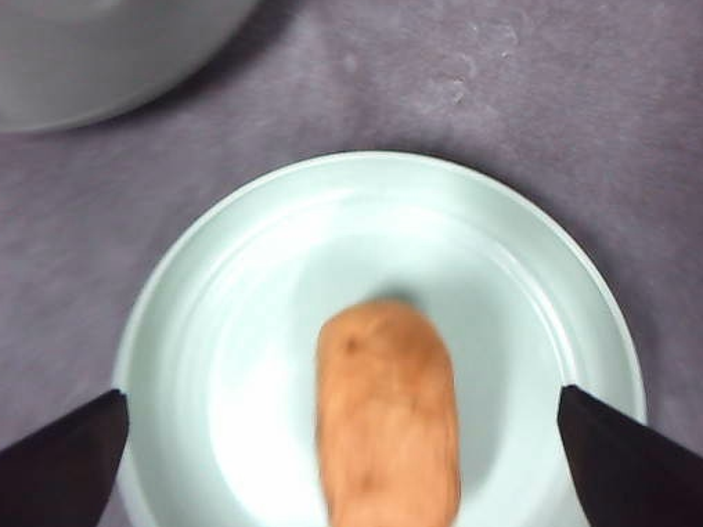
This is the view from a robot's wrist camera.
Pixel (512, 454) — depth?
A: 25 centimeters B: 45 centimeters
A
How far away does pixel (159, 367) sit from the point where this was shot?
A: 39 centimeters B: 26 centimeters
B
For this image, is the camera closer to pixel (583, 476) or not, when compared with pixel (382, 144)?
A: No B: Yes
B
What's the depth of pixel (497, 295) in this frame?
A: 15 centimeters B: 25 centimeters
B
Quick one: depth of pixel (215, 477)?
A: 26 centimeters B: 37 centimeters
A
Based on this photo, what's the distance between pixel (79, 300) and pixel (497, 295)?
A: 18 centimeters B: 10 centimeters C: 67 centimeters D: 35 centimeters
A
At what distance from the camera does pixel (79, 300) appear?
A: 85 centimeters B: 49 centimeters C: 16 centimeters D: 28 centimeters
D
